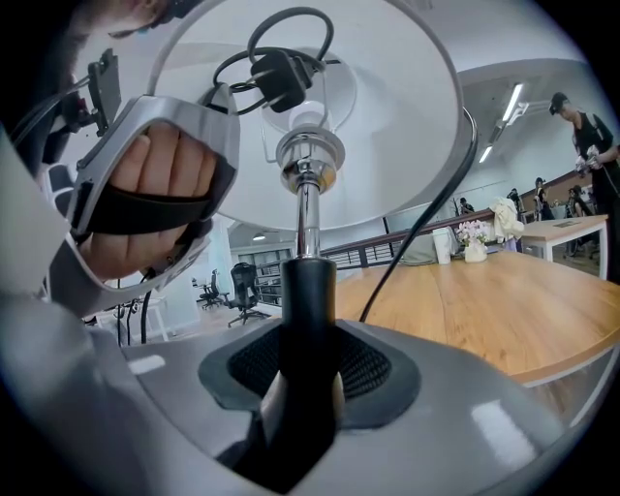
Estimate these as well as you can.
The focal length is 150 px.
Need the closer of the spot at pixel 443,265 and the spot at pixel 188,303 to the camera. Answer: The spot at pixel 443,265.
What distance is the spot at pixel 426,290 from the camera at? Answer: 0.412 m.
Find the real distance, not the image one, between the spot at pixel 188,303 and the spot at pixel 373,245. Answer: 3.777 m.
Give the depth of the spot at pixel 188,299 relative to the camera. Answer: 2.617 m.
